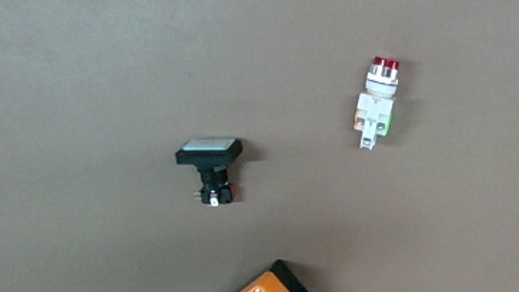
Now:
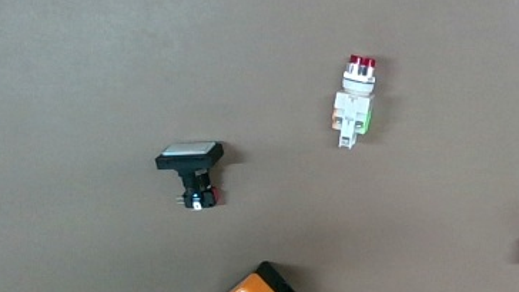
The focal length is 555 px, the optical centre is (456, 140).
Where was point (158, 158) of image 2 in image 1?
[178, 153]
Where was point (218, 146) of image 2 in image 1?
[238, 142]
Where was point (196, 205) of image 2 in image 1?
[213, 201]
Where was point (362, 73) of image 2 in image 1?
[386, 75]
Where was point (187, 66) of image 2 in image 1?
[210, 61]
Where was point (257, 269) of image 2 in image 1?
[271, 268]
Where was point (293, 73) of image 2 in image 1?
[315, 72]
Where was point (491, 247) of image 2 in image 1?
[505, 252]
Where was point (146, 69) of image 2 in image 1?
[168, 63]
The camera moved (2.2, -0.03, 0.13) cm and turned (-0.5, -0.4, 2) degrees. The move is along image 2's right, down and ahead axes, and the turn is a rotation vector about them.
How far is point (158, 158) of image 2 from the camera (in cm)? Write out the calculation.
Same point in image 1: (178, 153)
Lens distortion: small
Without the rotation = (178, 153) rotated by (0.5, 0.4, -2) degrees = (183, 158)
Shift in x = 183 - 158 = 25 px
Pixels from centre = 183 - 456 = -273 px
Depth = (focal length * move right - pixels from centre * move ahead) / shift = (555 * 2.2 - (-273) * 0.13) / 25 = (1221 - (-35.49)) / 25 = 1256.49 / 25 = 50.3 cm
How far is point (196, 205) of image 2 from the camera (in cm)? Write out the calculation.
Same point in image 1: (213, 201)
Lens distortion: small
Without the rotation = (213, 201) rotated by (0.5, 0.4, -2) degrees = (220, 204)
Shift in x = 220 - 196 = 24 px
Pixels from centre = 220 - 456 = -236 px
Depth = (focal length * move right - pixels from centre * move ahead) / shift = (555 * 2.2 - (-236) * 0.13) / 24 = (1221 - (-30.68)) / 24 = 1251.68 / 24 = 52.2 cm
